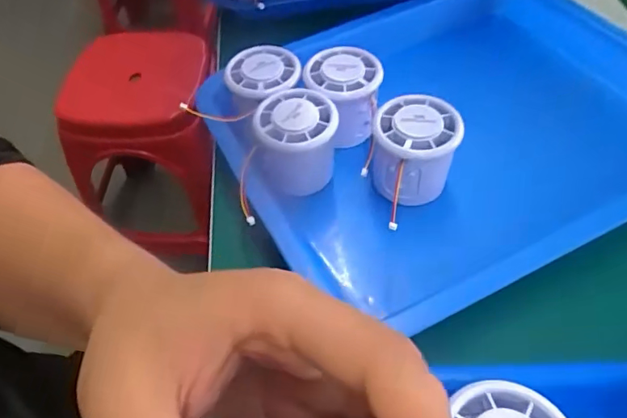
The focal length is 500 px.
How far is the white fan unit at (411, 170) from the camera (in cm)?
34.0
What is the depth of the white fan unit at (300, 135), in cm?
35.5
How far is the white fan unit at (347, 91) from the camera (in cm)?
37.8
